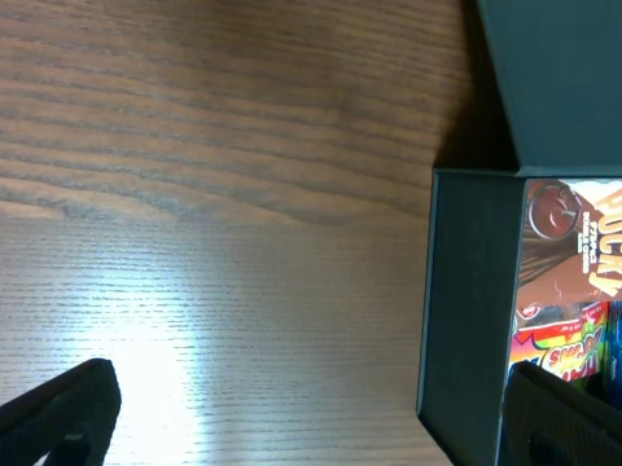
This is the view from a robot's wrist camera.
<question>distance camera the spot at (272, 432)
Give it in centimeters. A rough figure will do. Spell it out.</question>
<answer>Twenty-eight centimetres</answer>
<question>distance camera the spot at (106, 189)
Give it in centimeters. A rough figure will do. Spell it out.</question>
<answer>Twenty-three centimetres</answer>
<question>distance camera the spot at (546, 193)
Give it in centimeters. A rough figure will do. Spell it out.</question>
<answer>Twenty-three centimetres</answer>
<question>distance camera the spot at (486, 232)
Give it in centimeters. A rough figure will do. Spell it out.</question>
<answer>Twenty-three centimetres</answer>
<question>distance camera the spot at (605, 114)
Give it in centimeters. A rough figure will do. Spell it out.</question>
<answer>Twenty-one centimetres</answer>
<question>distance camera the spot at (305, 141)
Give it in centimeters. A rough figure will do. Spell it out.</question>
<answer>Twenty-five centimetres</answer>
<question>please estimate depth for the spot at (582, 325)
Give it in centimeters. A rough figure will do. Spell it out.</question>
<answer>Twenty-seven centimetres</answer>
